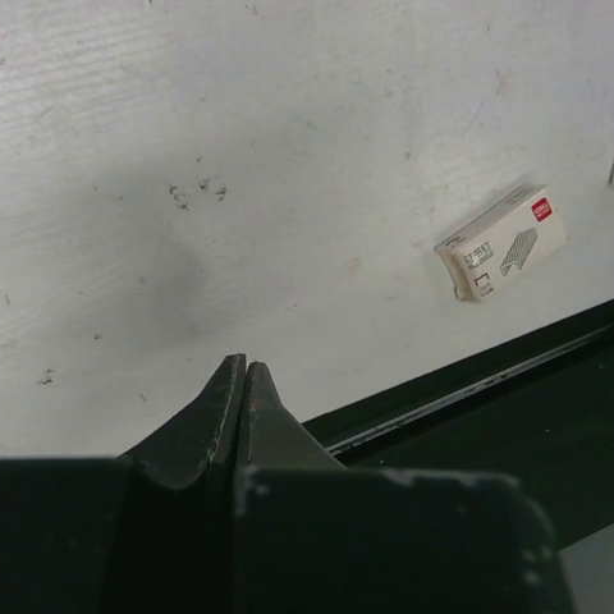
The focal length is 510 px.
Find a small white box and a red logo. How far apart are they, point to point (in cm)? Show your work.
Small white box: pixel (519, 230), depth ≈ 21.9 cm
Red logo: pixel (543, 210), depth ≈ 21.9 cm
Gap across the image ≈ 1.4 cm
Depth gap = 21.9 - 21.9 = 0.0 cm
Total distance = √(gap across the image² + depth gap²) = √(1.4² + 0.0²) = 1.4 cm
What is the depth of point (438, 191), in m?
0.221
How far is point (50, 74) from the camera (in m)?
0.168
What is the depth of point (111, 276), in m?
0.195
